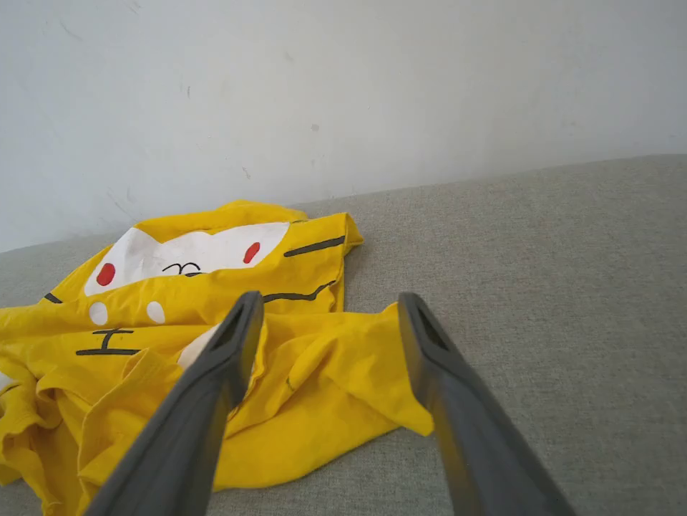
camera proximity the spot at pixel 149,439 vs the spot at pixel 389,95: the spot at pixel 149,439
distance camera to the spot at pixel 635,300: 22 cm
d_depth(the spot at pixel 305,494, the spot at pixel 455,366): 9 cm
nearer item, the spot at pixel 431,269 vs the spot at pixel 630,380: the spot at pixel 630,380
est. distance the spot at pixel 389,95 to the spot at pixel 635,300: 33 cm
